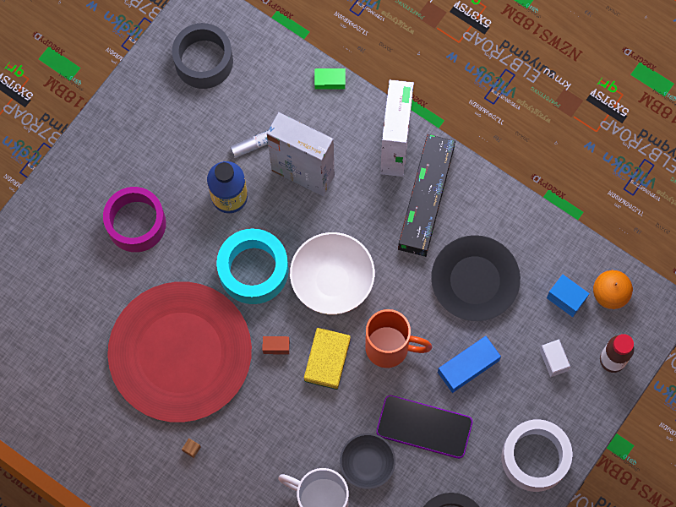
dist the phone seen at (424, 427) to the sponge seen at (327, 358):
0.19m
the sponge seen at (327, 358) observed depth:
2.71m
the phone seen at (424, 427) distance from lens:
2.70m
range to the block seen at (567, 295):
2.72m
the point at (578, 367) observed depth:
2.73m
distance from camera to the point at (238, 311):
2.74m
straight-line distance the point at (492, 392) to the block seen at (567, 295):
0.20m
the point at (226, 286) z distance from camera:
2.73m
